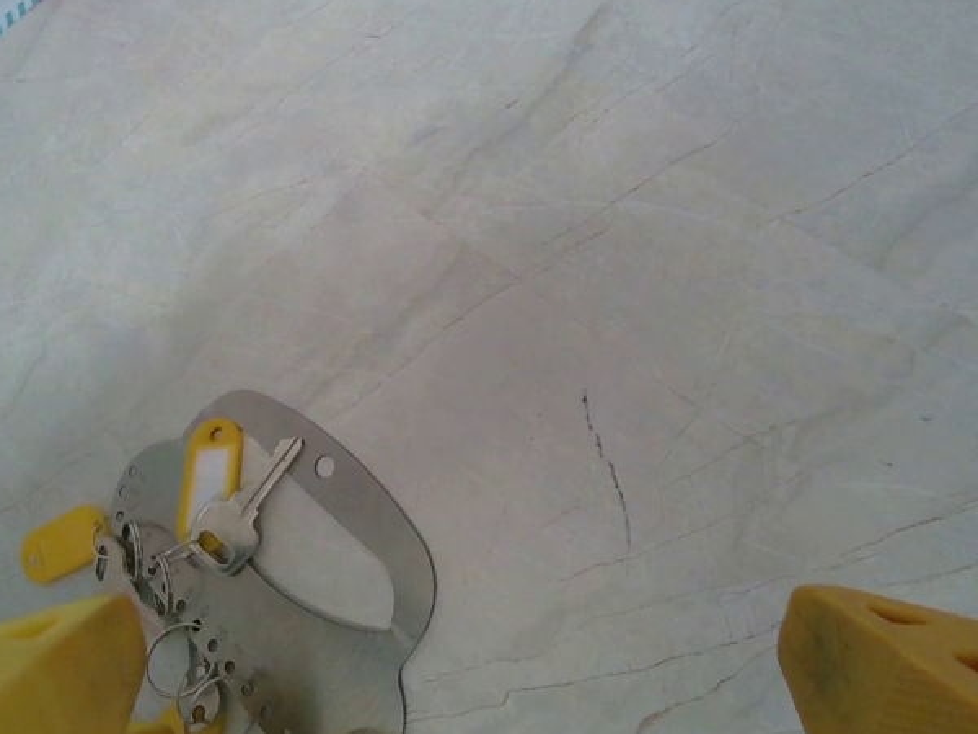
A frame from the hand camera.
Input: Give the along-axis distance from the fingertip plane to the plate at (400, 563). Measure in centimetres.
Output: 8.5
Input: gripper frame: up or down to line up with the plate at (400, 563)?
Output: down
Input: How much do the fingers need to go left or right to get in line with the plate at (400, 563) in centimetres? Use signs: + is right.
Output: -1.7
